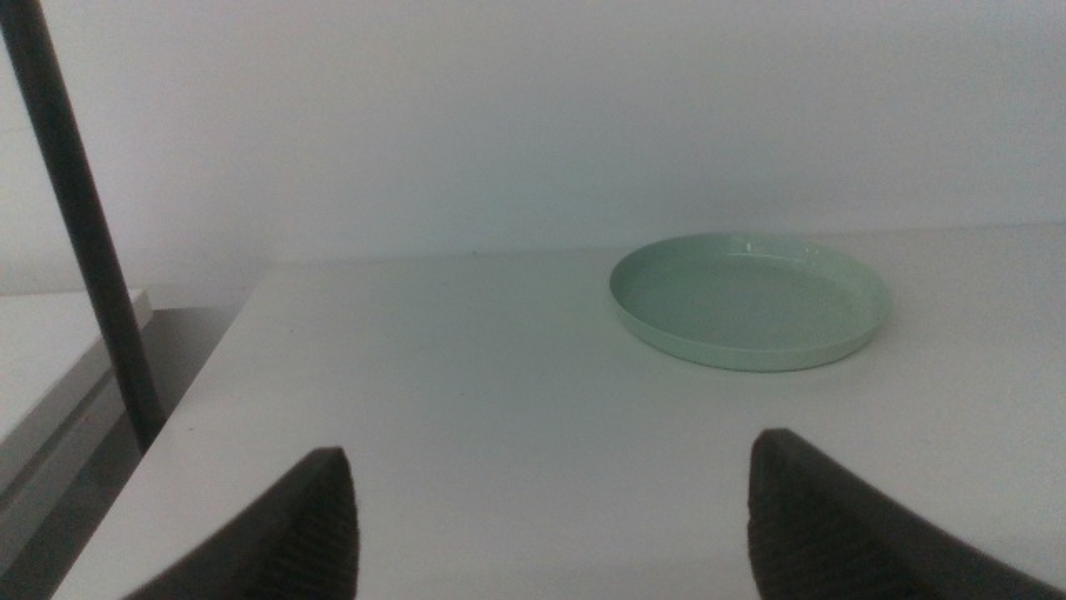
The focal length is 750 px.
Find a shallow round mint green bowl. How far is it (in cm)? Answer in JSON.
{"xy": [750, 299], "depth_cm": 54.8}
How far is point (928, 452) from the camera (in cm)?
39.3
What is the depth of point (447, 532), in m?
0.359
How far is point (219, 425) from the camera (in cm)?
44.5
